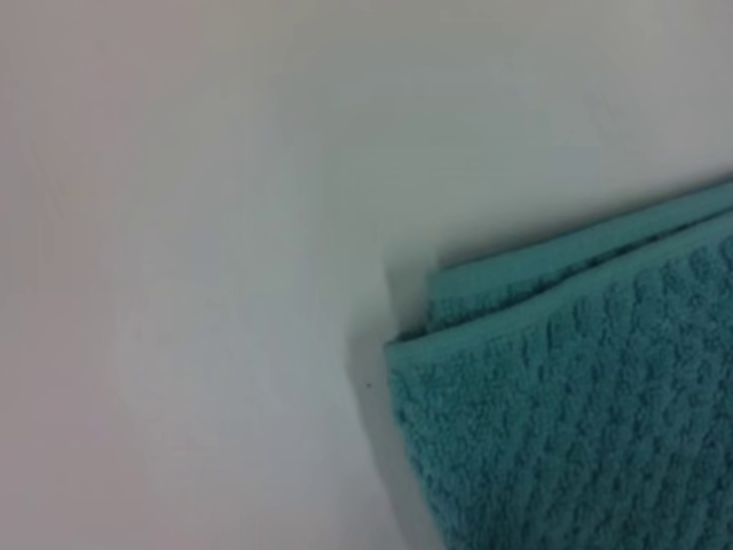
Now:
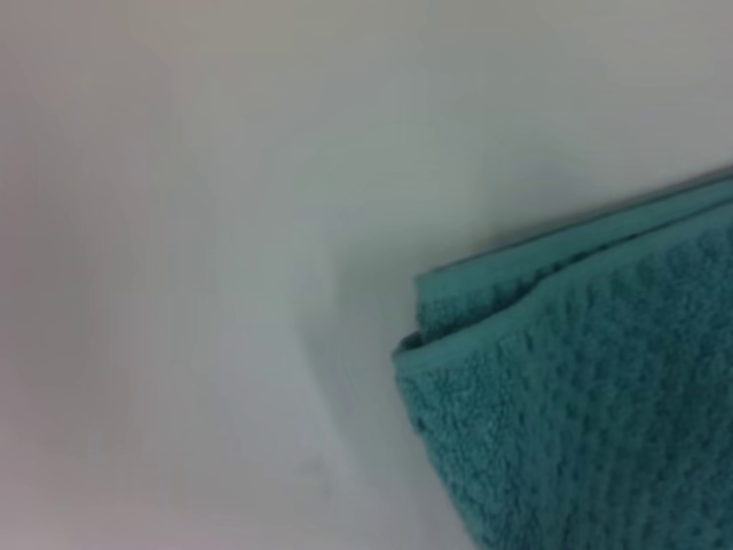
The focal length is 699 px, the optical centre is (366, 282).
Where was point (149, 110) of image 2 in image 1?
out of view
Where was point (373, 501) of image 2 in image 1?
out of view
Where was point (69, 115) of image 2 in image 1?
out of view
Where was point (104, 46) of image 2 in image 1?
out of view
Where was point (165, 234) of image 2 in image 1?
out of view
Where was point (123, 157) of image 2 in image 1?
out of view
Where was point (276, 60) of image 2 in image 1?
out of view
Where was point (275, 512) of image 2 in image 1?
out of view
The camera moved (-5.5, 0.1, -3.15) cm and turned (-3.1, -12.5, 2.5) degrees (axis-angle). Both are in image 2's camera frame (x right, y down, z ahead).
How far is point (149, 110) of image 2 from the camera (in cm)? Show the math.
Match in image 1: out of view, so can't triangulate
Depth by eye ≈ 21.3 cm
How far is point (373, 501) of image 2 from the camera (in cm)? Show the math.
Match in image 1: out of view, so can't triangulate
Depth by eye ≈ 21.7 cm
